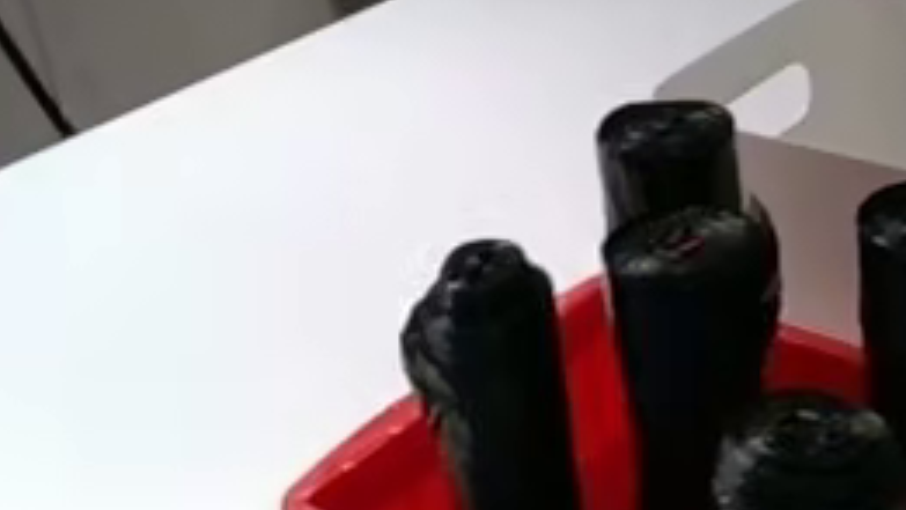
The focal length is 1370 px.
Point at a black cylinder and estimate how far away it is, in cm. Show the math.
Position in the image: (484, 352)
Endpoints: (441, 457), (572, 440)
Apparent size = sqrt((572 - 441)^2 + (457 - 440)^2) = 132 px
Physical size ≈ 3.8 cm
Distance from the camera = focal length * physical size / apparent size = 1370 * 3.8 / 132 = 39.4 cm
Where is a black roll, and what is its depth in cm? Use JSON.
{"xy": [814, 487], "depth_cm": 29.1}
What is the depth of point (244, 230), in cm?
81.5
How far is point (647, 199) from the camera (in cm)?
43.0
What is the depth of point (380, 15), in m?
1.145
